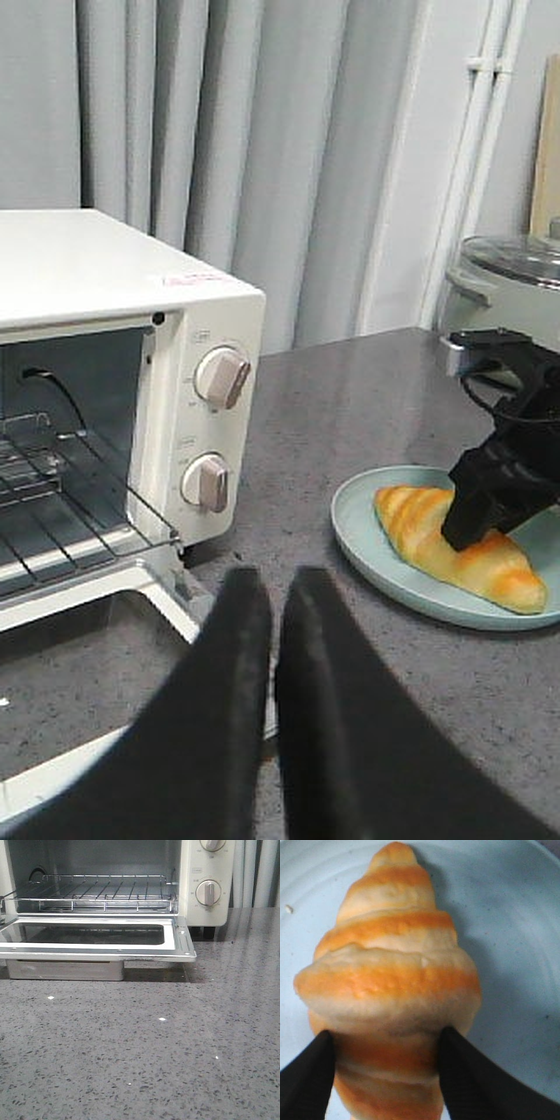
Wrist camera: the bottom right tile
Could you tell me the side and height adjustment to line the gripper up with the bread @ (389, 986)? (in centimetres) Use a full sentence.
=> The sideways and vertical offset from the gripper's axis to the bread @ (389, 986) is 0.1 cm left and 3.0 cm up.
